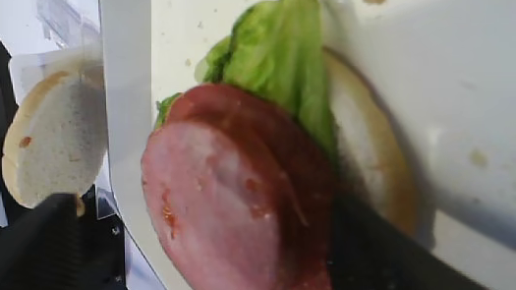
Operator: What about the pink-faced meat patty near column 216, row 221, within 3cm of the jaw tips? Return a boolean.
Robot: True
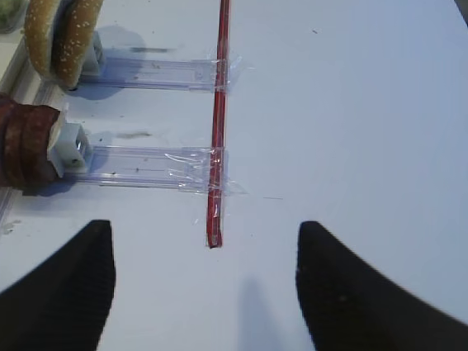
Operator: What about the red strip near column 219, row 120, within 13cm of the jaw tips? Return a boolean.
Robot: False
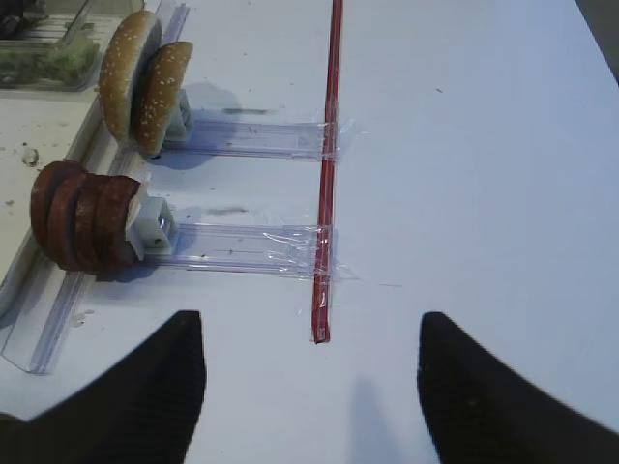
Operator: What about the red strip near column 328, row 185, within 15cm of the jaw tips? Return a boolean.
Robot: False
